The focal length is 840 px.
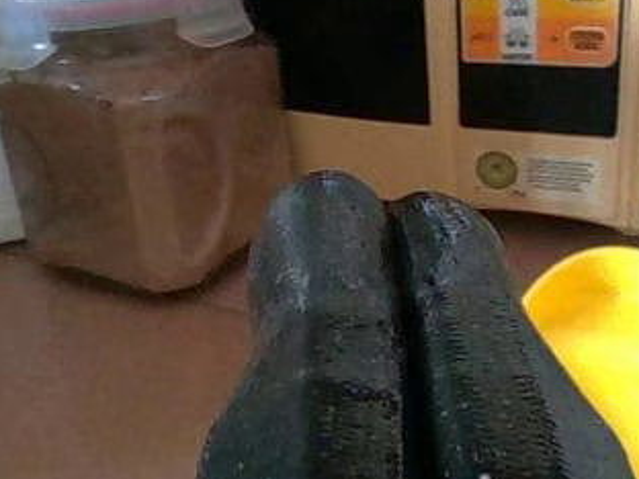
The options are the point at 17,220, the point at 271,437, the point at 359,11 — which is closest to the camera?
the point at 271,437

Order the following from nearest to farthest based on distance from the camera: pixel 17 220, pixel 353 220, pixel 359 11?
pixel 353 220 → pixel 359 11 → pixel 17 220

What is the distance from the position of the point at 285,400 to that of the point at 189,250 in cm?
32.5

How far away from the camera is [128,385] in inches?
13.60

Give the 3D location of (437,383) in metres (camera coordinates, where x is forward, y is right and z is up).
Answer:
(0.066, 0.009, -0.011)

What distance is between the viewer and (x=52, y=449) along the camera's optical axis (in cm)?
31.7

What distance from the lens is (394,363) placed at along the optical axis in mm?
67

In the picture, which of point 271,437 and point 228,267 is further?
point 228,267

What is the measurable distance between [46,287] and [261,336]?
14.65 inches

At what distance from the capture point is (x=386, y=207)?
9.7 centimetres

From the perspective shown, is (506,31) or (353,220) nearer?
(353,220)

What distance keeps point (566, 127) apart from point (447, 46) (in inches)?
2.59

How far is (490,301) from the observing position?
0.242ft

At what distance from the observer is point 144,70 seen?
35.4 cm

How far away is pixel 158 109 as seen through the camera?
352mm

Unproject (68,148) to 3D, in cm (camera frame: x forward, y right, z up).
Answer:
(37.3, -11.3, 4.1)

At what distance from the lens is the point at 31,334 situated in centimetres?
38.4

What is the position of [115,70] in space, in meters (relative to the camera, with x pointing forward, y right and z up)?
(0.354, -0.087, 0.073)

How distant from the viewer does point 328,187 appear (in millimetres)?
91

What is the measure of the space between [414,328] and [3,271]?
0.404 m

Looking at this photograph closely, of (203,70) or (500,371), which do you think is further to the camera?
(203,70)

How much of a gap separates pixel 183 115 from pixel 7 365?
133 millimetres

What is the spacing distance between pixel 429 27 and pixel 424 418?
33.6 cm
